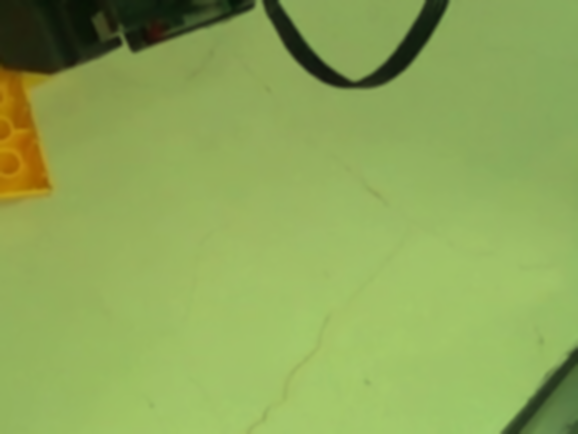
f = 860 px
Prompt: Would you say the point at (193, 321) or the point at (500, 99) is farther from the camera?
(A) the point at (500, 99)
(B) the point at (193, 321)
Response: (A)

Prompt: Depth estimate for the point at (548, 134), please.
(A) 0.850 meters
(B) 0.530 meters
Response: (B)

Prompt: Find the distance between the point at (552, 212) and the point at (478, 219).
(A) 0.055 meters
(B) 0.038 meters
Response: (A)

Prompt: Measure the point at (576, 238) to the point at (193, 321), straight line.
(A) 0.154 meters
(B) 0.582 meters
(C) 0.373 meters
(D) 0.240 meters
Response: (D)

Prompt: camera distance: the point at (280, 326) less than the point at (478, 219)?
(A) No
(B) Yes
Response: (B)

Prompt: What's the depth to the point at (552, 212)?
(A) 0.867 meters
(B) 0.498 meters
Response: (B)

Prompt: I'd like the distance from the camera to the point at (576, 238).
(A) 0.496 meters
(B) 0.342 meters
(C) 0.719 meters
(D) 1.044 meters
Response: (A)

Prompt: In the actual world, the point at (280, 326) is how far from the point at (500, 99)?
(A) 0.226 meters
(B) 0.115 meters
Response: (A)

